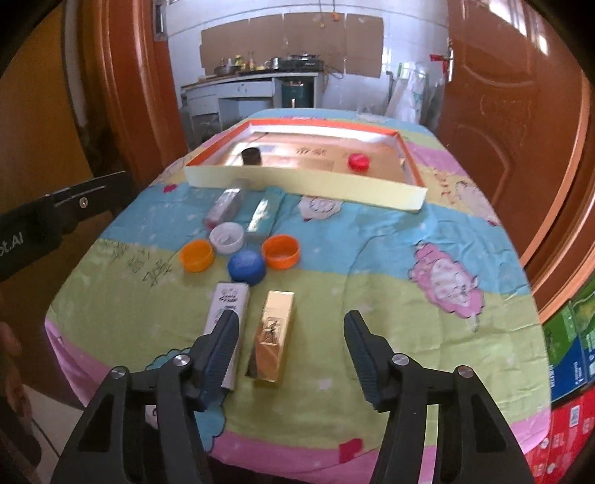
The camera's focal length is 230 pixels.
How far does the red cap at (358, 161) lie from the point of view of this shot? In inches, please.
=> 11.1 in.
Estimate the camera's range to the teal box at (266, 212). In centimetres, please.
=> 22.2 cm.
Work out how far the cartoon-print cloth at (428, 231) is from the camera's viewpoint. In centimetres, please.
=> 20.8 cm.
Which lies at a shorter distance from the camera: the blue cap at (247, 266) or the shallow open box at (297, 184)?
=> The blue cap.
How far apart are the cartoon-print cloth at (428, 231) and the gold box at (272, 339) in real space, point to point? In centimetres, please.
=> 18.7 cm.
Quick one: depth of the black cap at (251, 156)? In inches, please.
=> 12.1 in.
